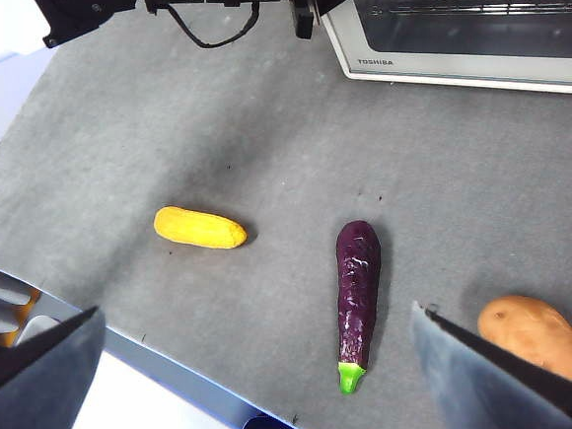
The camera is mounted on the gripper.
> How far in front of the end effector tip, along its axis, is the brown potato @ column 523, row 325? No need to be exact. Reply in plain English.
For the fingertips to be even with the brown potato @ column 523, row 325, the arm must advance 17 centimeters.
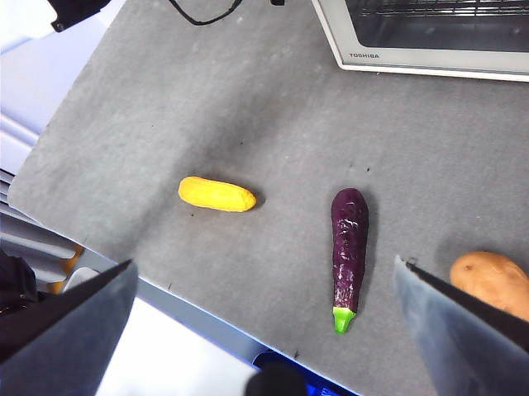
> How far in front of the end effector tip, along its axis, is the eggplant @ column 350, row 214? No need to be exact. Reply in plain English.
For the fingertips to be even with the eggplant @ column 350, row 214, the arm must advance 28 centimeters.
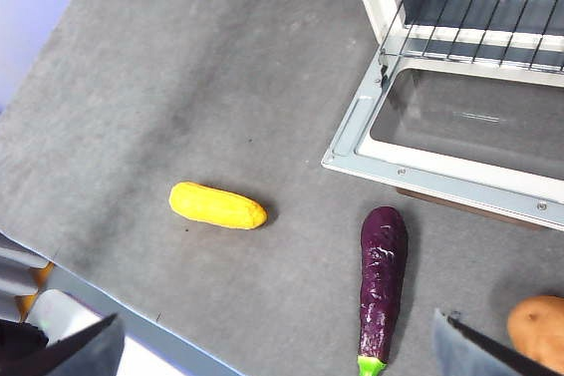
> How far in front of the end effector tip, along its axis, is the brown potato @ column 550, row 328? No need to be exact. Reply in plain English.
For the fingertips to be even with the brown potato @ column 550, row 328, the arm must advance 16 centimeters.
